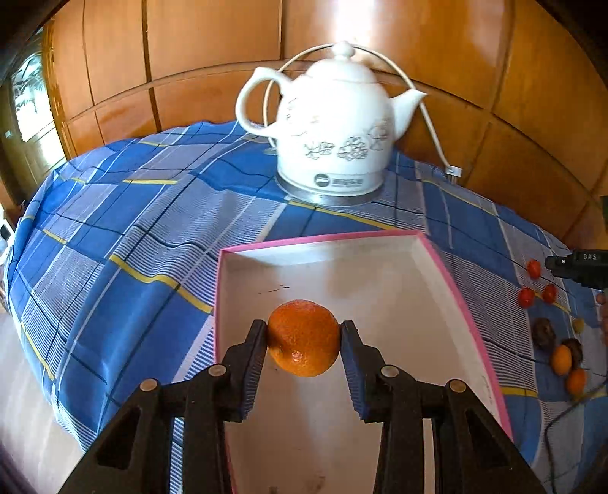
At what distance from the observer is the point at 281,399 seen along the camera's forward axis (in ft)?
0.458

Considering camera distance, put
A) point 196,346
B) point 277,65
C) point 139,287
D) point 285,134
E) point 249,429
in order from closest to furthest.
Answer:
point 249,429 → point 196,346 → point 139,287 → point 285,134 → point 277,65

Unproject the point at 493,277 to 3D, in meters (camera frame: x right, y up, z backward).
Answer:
(0.237, -0.015, -0.218)

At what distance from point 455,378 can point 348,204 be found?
224 millimetres

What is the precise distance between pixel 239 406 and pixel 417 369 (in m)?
0.146

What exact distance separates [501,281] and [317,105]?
0.989 feet

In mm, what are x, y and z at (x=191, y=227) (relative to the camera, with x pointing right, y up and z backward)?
(-122, 42, -236)

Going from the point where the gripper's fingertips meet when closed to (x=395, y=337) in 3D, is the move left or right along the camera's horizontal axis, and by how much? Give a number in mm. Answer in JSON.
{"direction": "right", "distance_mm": 75}

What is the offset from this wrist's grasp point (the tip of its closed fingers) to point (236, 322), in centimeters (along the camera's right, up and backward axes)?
(-5.0, -0.9, -4.0)

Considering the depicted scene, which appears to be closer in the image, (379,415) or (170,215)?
(379,415)

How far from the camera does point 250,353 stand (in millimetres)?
88

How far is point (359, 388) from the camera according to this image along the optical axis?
7.5 cm

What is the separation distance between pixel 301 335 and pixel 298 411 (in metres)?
0.070

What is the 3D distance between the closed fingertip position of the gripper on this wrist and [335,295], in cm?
6.9

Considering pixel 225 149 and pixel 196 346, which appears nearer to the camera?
pixel 196 346

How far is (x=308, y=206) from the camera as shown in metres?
0.273

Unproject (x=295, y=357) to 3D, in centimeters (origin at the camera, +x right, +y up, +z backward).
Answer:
(-0.3, -4.5, -10.7)

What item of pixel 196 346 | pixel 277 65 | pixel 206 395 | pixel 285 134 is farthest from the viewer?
pixel 277 65

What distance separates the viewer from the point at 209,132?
438 millimetres

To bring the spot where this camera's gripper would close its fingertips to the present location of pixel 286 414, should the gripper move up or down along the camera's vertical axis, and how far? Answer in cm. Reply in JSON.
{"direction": "down", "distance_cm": 6.5}

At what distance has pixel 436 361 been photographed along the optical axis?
6.13 inches

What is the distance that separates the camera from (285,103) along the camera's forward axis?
22.1 centimetres

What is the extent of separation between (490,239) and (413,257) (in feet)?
0.581

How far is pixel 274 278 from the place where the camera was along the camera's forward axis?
0.660 ft

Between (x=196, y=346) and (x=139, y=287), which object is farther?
(x=139, y=287)

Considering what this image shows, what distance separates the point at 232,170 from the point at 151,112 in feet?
1.487

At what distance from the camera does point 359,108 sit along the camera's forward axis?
195mm
